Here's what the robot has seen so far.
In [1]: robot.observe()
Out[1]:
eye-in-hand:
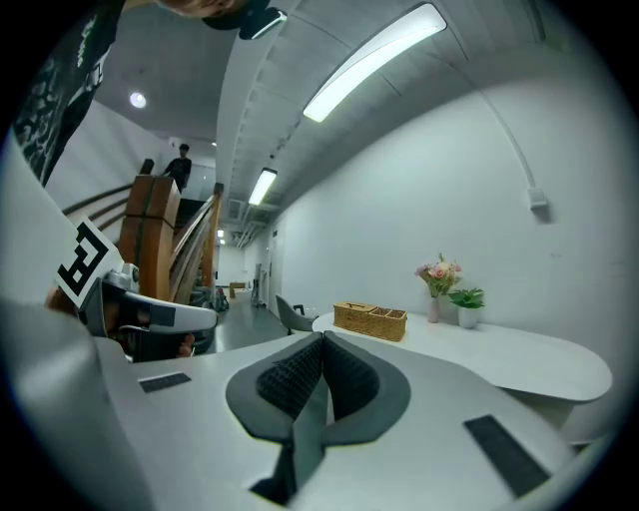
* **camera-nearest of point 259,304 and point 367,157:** Point 367,157.
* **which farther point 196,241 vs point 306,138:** Point 306,138.
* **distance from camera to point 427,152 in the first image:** 83 centimeters.
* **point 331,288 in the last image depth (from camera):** 160 centimeters.
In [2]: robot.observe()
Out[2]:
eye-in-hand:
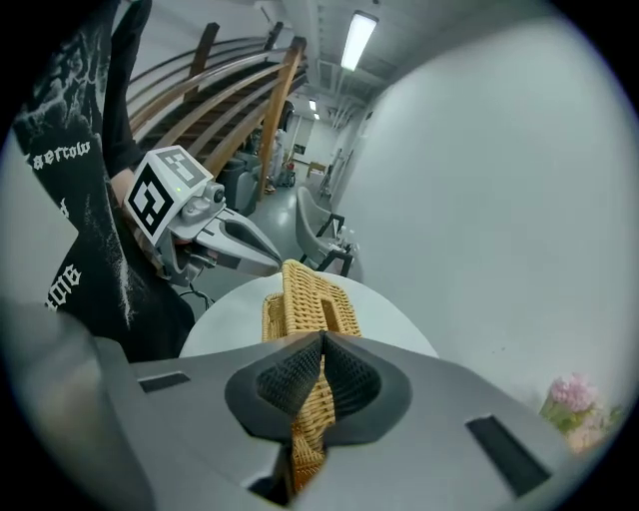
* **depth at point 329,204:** 337 centimeters.
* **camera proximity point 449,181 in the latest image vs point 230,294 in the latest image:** Point 230,294 in the latest image.
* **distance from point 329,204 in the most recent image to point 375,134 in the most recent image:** 193 centimeters.
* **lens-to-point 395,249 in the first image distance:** 104 centimeters.
